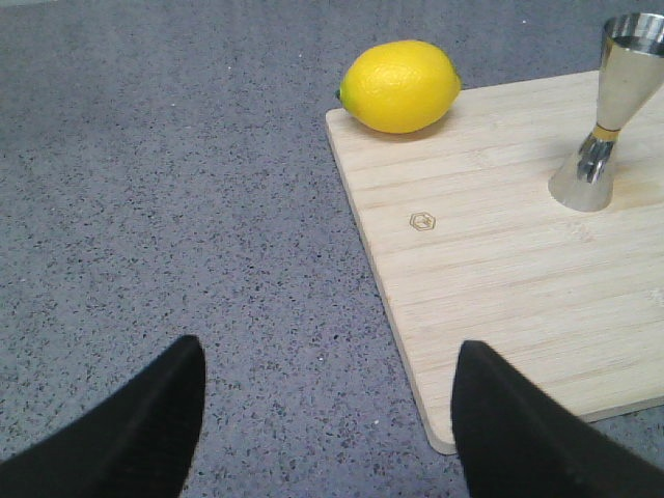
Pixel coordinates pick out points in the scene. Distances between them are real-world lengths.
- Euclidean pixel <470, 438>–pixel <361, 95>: 29.7 cm
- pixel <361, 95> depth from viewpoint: 36.9 cm
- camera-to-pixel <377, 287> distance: 32.8 cm
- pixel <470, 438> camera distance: 10.5 cm
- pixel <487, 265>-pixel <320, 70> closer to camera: Pixel <487, 265>
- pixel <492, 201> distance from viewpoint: 35.1 cm
